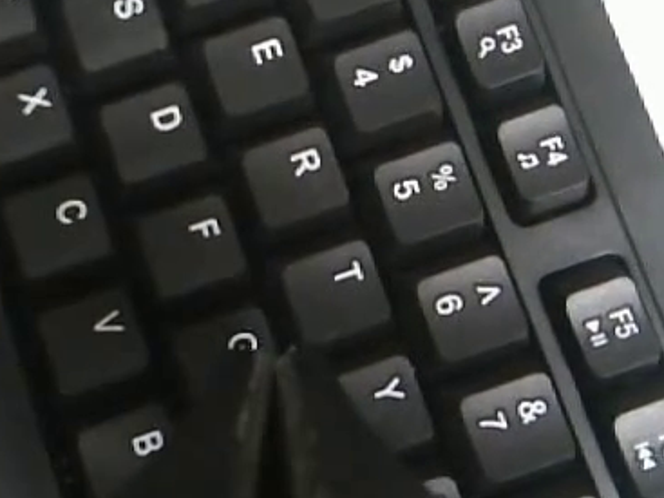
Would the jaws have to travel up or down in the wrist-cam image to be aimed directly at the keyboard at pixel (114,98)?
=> up
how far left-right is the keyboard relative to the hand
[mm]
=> left by 24 mm
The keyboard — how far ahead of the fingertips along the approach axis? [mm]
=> 38 mm
